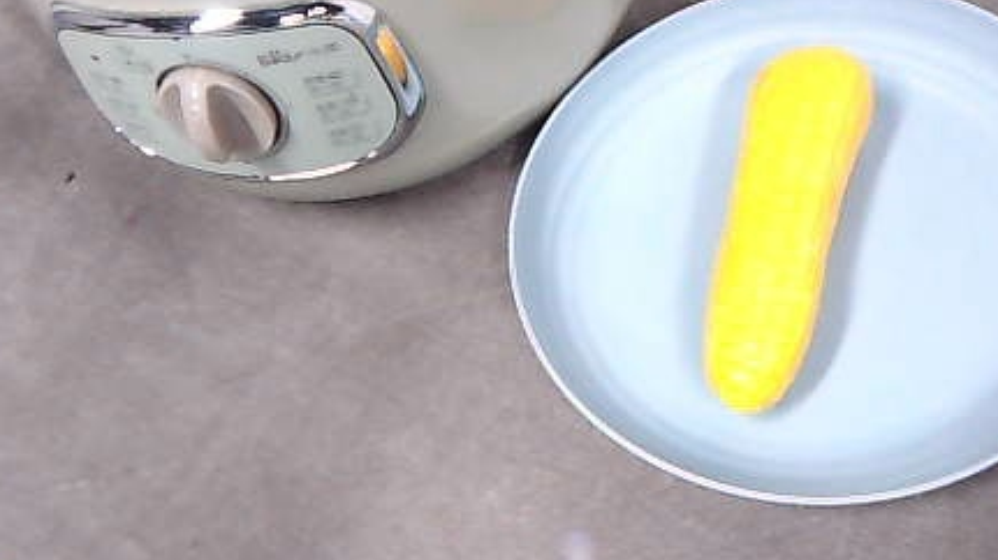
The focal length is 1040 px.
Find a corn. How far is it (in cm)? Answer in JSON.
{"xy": [809, 114], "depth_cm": 34.7}
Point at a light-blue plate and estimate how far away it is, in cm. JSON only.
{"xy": [987, 253], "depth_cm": 35.1}
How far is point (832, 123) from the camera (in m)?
0.345
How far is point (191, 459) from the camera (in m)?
0.389
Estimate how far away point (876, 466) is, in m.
0.327
